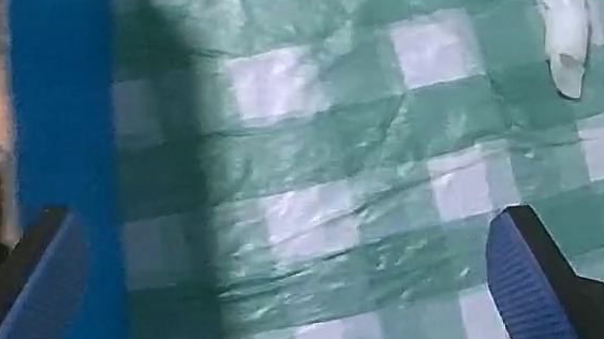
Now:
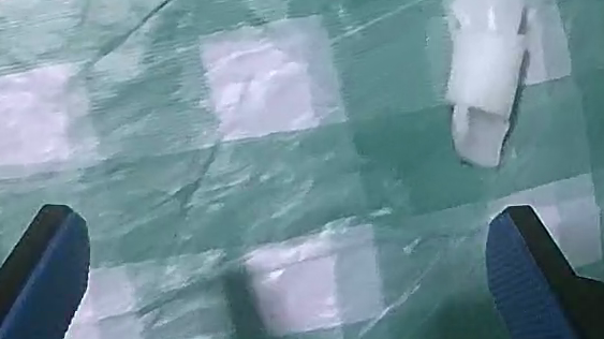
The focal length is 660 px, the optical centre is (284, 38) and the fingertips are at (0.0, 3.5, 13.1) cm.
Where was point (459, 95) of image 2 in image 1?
[553, 49]
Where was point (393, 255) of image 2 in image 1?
[520, 159]
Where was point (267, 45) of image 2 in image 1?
[432, 27]
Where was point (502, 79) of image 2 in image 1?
[578, 38]
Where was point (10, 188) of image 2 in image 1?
[261, 132]
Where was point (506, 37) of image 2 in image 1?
[578, 12]
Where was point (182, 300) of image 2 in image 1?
[385, 201]
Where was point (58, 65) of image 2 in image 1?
[294, 46]
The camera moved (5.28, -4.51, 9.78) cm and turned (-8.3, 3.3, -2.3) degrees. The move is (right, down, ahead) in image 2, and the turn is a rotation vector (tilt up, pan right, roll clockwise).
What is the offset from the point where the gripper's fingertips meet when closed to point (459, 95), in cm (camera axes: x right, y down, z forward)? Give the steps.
Same point in image 1: (553, 49)
Lens distortion: noticeable, but triangulation still works here
With the camera's turn undone = (553, 49) rotated by (8.3, -3.3, 2.3) degrees = (513, -36)
Disparity in y = -36 − 95 = -131 px
Pixels from centre = -36 − 38 = -74 px
Depth = (focal length × move down − pixels from centre × move ahead) / disparity = (660 × (-4.51) − (-74) × 9.78) / (-131) = (-2976.6 − (-723.72)) / (-131) = -2252.88 / (-131) = 17.2 cm
Right of the camera = (x − centre x) × depth / focal length = (459 − 284) × 17.2 / 660 = 4.6 cm
Down from the camera = (y − centre y) × depth / focal length = (95 − 38) × 17.2 / 660 = 1.5 cm
From the fingertips = (right, down, depth) − fingertips = (4.6, 1.5, 17.2) − (0.0, 3.5, 13.1) = (4.6, -2.0, 4.1) cm
Would closing now pinch that exact spot? no
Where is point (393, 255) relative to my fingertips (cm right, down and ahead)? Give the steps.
Same point in image 1: (520, 159)
Lens distortion: noticeable, but triangulation still works here
With the camera's turn undone = (520, 159) rotated by (8.3, -3.3, 2.3) degrees = (471, 69)
Disparity in y = 69 − 255 = -186 px
Pixels from centre = 69 − 38 = 31 px
Depth = (focal length × move down − pixels from centre × move ahead) / disparity = (660 × (-4.51) − 31 × 9.78) / (-186) = (-2976.6 − 303.18) / (-186) = -3279.78 / (-186) = 17.6 cm
Right of the camera ≈ 3.0 cm
Down from the camera ≈ 6.1 cm
From the fingertips = (right, down, depth) − fingertips = (3.0, 6.1, 17.6) − (0.0, 3.5, 13.1) = (3.0, 2.6, 4.5) cm
Would closing now pinch that exact spot? no
